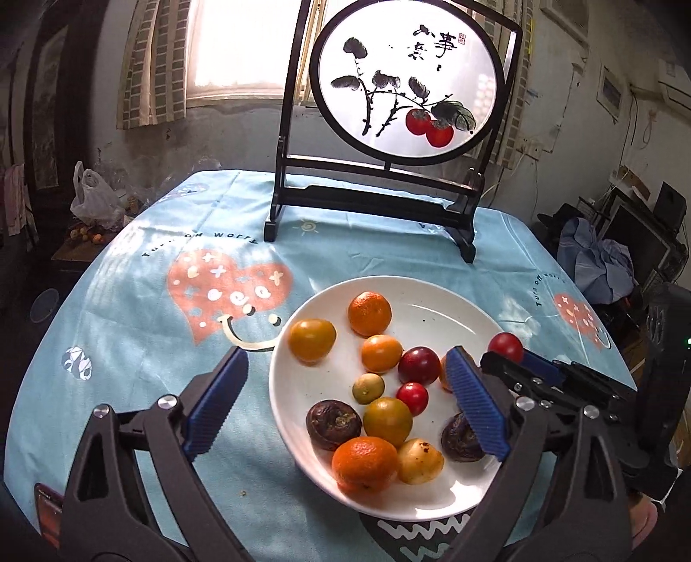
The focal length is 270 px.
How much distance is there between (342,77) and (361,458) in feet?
1.505

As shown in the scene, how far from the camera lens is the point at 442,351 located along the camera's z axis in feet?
0.888

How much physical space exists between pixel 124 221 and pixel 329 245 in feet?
3.447

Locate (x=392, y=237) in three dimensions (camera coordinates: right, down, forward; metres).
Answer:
(0.079, -0.061, 0.438)

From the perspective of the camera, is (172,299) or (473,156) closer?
(172,299)

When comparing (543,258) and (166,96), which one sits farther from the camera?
(166,96)

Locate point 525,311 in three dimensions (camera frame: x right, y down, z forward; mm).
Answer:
(279, 58, 341)

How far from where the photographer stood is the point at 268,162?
973mm

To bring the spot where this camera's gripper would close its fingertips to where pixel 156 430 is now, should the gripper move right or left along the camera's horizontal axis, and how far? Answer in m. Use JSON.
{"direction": "left", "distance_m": 0.055}

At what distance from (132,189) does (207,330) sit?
1139mm

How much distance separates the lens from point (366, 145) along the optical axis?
39.0 cm

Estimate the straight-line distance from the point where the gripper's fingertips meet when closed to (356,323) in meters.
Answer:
0.130

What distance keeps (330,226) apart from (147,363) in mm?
338

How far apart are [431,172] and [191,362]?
108.9 cm

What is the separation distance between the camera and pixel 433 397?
225 mm

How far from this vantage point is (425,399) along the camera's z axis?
0.199 meters

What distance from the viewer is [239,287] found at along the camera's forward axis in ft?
0.954

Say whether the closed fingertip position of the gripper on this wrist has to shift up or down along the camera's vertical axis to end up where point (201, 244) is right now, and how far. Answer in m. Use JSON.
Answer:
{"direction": "up", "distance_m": 0.076}

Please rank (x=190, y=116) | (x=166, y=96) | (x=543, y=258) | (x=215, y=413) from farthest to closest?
(x=190, y=116) → (x=166, y=96) → (x=543, y=258) → (x=215, y=413)

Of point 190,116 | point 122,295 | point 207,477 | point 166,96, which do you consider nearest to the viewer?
point 207,477

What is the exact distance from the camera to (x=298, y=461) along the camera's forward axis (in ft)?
0.468

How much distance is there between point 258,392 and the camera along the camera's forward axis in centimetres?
20.6

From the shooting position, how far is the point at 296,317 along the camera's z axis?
241mm

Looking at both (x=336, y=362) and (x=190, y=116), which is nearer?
(x=336, y=362)

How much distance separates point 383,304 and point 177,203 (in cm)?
41.2

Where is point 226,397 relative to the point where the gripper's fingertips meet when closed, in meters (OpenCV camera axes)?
(-0.047, 0.014, -0.041)

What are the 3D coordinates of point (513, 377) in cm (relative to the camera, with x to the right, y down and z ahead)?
(10.6, 6.5, 13.5)
